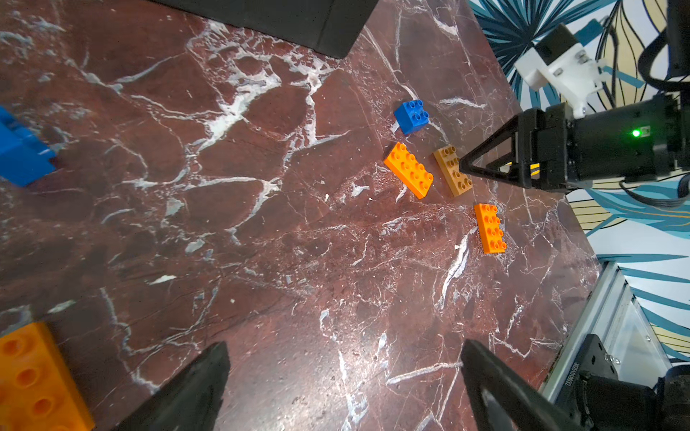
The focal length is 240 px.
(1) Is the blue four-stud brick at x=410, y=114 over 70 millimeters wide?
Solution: no
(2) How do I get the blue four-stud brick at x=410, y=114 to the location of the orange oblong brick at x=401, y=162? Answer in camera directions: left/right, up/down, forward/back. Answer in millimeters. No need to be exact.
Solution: 16 millimeters left; 60 millimeters down; 16 millimeters back
